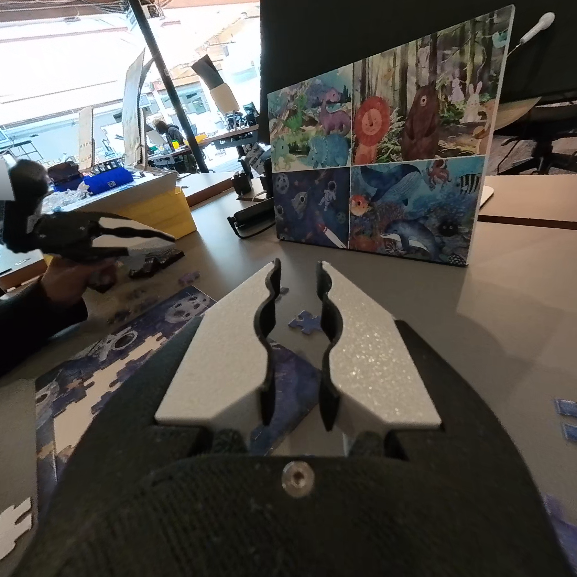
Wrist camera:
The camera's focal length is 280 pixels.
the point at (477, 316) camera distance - 239mm
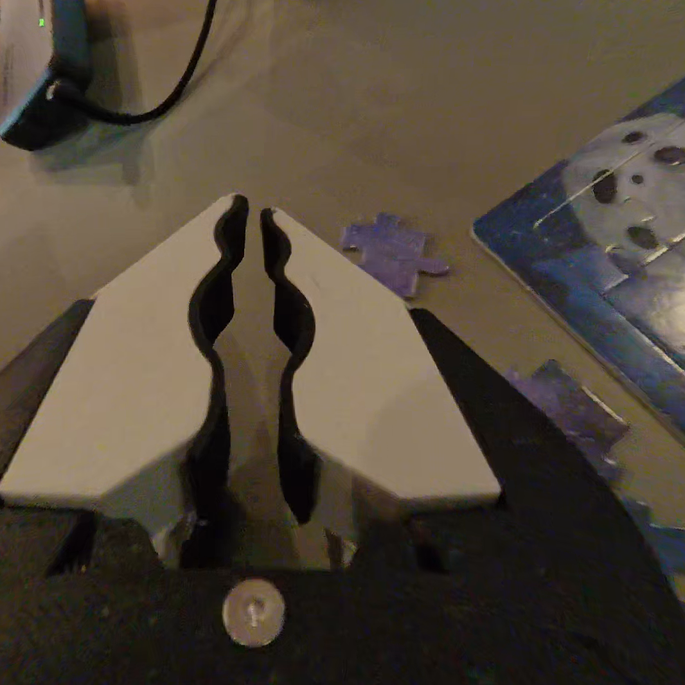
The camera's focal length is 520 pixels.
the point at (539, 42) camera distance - 212mm
